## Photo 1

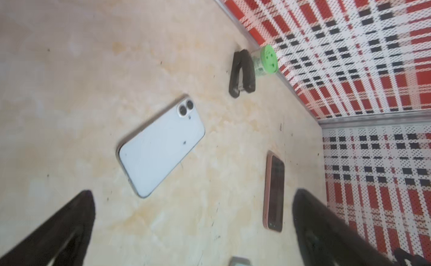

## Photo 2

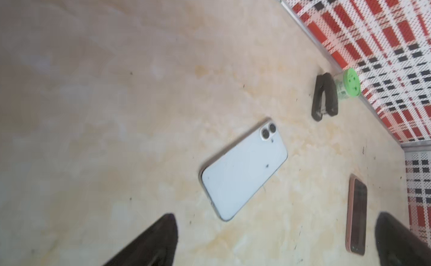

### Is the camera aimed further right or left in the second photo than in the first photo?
left

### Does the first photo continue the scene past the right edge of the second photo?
yes

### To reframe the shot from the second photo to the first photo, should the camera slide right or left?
right

